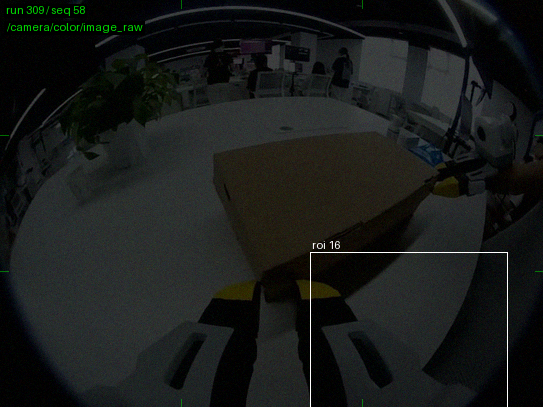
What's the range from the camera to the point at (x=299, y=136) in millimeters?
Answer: I'd say 479 millimetres.
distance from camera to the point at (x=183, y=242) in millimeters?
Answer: It's about 211 millimetres away.
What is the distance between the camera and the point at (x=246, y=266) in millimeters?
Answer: It's 194 millimetres away.
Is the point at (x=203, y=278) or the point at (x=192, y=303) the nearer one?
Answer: I'd say the point at (x=192, y=303).
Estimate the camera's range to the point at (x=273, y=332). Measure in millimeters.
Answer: Estimated at 139 millimetres.
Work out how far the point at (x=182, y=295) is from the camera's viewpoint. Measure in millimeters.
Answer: Roughly 159 millimetres.
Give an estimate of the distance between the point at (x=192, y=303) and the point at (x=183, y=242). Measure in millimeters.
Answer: Around 85 millimetres.
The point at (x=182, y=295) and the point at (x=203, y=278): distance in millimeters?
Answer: The distance is about 33 millimetres.
